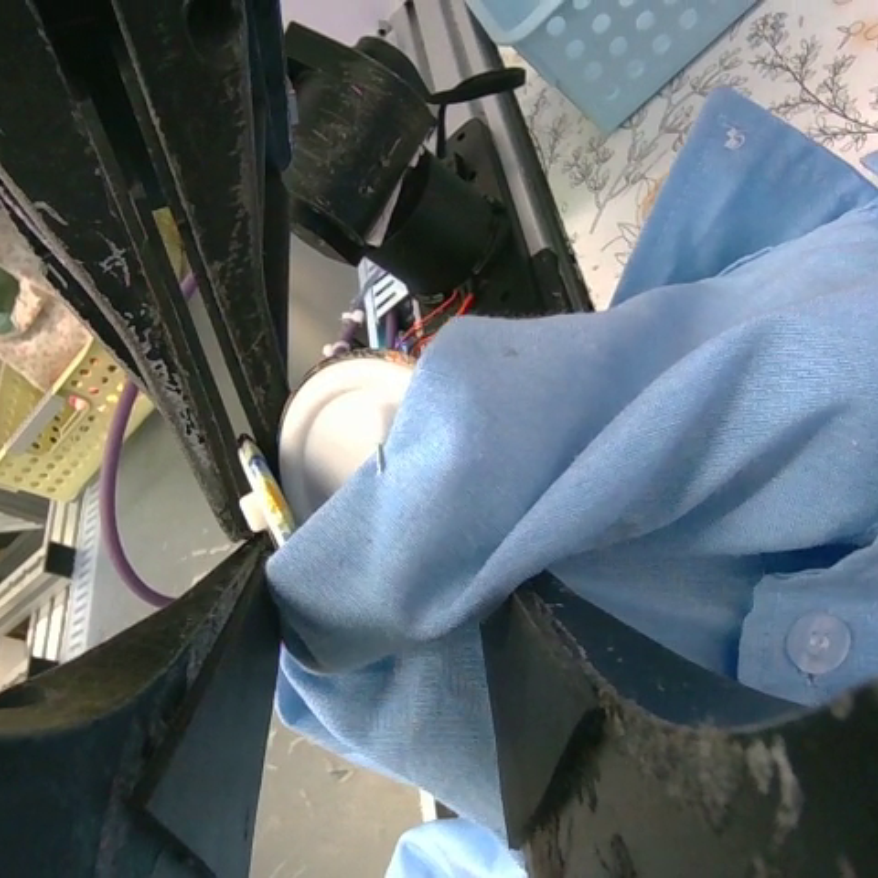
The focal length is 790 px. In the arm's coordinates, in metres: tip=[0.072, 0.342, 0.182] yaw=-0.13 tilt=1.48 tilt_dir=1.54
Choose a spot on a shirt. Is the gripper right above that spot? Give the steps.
Shirt: pixel (811, 456)
Where the gripper would land: (380, 545)
Offset right in the picture: about 0.071 m
Offset up in the picture: about -0.003 m
Picture right, in the arm's axes = (cos(yaw), sin(yaw)) = (cos(-0.13), sin(-0.13)) = (0.992, -0.130)
Picture up, in the arm's axes = (-sin(yaw), cos(yaw)) = (0.130, 0.992)
Move = offset right * picture right + offset up * picture up = 0.071 * (0.992, -0.130) + (-0.003) * (0.130, 0.992) = (0.070, -0.012) m
Goal = tip + move = (0.072, 0.342) + (0.070, -0.012) = (0.142, 0.330) m
Length of the move = sqrt(0.070^2 + (-0.012)^2) = 0.071 m
Lined up (within 0.02 m)? 0.071 >= 0.02, so no
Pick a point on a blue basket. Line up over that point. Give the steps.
Blue basket: pixel (606, 46)
Where the gripper would land: (380, 545)
Offset right in the picture: about 0.021 m
Offset up in the picture: about 0.283 m
Picture right, in the arm's axes = (cos(yaw), sin(yaw)) = (cos(-0.13), sin(-0.13)) = (0.992, -0.130)
Picture up, in the arm's axes = (-sin(yaw), cos(yaw)) = (0.130, 0.992)
Move = offset right * picture right + offset up * picture up = 0.021 * (0.992, -0.130) + 0.283 * (0.130, 0.992) = (0.058, 0.278) m
Goal = tip + move = (0.072, 0.342) + (0.058, 0.278) = (0.130, 0.620) m
Length of the move = sqrt(0.058^2 + 0.278^2) = 0.284 m
Lined up already (within 0.02 m)? 0.284 >= 0.02, so no
